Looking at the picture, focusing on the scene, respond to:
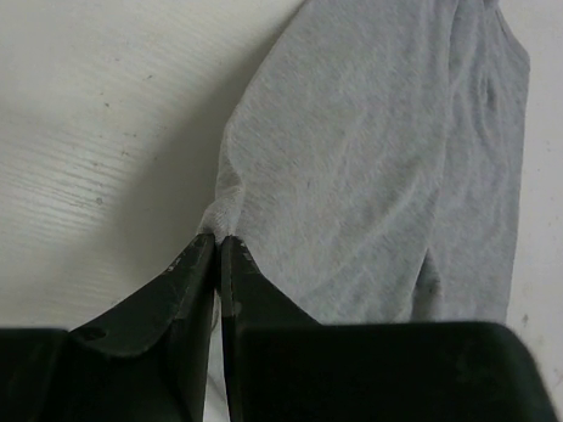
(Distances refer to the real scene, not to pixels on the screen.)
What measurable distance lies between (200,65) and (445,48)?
0.24 metres

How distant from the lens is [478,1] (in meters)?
0.45

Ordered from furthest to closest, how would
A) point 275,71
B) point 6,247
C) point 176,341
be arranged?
point 275,71
point 6,247
point 176,341

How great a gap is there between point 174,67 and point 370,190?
0.16m

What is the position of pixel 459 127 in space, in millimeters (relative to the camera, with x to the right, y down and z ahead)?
(147, -71, 410)

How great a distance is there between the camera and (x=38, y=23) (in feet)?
0.65

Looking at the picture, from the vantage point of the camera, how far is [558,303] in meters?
0.49

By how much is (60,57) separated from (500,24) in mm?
431

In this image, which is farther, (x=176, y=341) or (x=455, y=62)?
(x=455, y=62)

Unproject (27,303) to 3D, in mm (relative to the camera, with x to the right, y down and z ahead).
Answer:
(-103, 38, 184)

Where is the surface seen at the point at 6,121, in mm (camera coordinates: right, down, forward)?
(-114, -37, 185)

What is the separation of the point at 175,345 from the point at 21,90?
17.2 cm

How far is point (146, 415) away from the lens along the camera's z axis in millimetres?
53

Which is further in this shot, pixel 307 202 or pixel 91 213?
pixel 307 202

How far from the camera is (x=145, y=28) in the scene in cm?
23.0

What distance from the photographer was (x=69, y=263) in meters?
0.20

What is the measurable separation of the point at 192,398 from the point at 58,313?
15.3cm

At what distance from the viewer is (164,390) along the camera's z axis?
48mm

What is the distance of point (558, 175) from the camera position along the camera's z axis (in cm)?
52.2

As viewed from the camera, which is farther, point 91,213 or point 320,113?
point 320,113

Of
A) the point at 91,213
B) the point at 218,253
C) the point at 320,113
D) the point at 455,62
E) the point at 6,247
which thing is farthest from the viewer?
the point at 455,62

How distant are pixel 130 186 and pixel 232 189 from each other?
2.22 inches

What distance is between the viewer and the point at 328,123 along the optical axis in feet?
1.01
